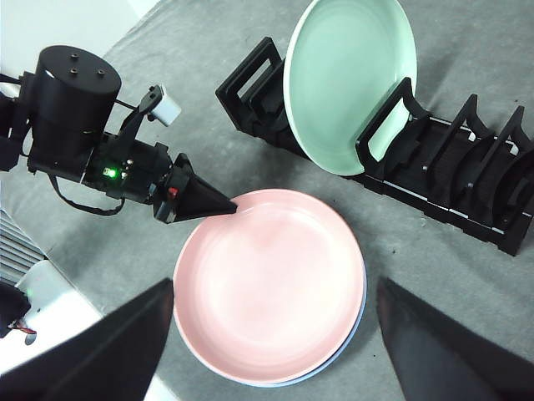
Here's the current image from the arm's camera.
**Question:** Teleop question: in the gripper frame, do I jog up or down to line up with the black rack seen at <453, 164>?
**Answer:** down

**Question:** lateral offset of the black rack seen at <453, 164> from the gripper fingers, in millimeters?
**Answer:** 197 mm to the right

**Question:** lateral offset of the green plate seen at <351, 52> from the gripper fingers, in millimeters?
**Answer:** 85 mm to the right

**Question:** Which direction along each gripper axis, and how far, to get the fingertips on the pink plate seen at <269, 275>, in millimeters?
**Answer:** 5 mm to the left, 163 mm down, 263 mm forward

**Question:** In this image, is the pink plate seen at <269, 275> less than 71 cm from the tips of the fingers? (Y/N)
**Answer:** Y

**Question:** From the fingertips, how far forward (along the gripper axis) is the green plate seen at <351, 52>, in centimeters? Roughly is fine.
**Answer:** about 34 cm

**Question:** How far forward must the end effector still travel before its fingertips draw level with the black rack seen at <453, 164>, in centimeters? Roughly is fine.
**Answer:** about 30 cm

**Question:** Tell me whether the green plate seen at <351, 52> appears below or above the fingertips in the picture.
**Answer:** above

